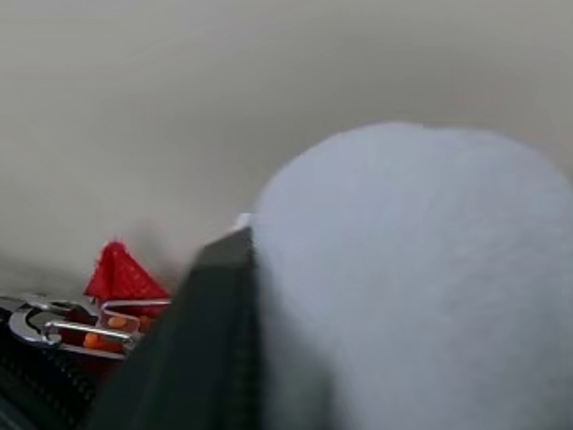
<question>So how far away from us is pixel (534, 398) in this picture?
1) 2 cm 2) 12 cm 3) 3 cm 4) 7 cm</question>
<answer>4</answer>
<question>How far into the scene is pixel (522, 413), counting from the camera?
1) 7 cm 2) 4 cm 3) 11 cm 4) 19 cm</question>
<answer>1</answer>
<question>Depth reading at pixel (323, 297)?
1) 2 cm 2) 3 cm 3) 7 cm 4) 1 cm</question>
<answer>3</answer>
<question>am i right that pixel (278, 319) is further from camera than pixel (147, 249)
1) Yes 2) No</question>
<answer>2</answer>
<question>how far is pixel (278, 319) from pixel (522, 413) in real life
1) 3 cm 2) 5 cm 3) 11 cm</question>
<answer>1</answer>
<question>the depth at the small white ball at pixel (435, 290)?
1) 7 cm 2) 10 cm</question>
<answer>1</answer>
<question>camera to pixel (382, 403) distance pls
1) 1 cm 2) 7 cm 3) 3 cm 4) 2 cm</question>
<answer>2</answer>
